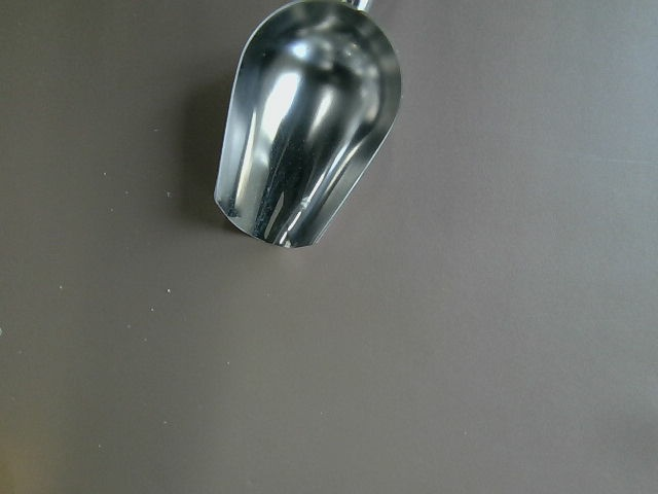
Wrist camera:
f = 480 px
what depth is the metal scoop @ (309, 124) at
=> In this image, the depth of the metal scoop @ (309, 124) is roughly 30.0 cm.
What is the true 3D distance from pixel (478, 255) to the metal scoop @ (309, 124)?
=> From pixel (478, 255) to the metal scoop @ (309, 124) it is 14.4 cm.
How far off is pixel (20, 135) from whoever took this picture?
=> The range from the camera to pixel (20, 135) is 31.2 cm.
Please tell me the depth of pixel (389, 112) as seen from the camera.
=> The distance between the lens and pixel (389, 112) is 28.8 cm.
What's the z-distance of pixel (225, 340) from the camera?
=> Relative to the camera, pixel (225, 340) sits at a depth of 31.8 cm.
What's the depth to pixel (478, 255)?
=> The distance between the lens and pixel (478, 255) is 32.5 cm.
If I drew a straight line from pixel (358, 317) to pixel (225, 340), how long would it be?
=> The segment joining pixel (358, 317) and pixel (225, 340) has a length of 9.0 cm.
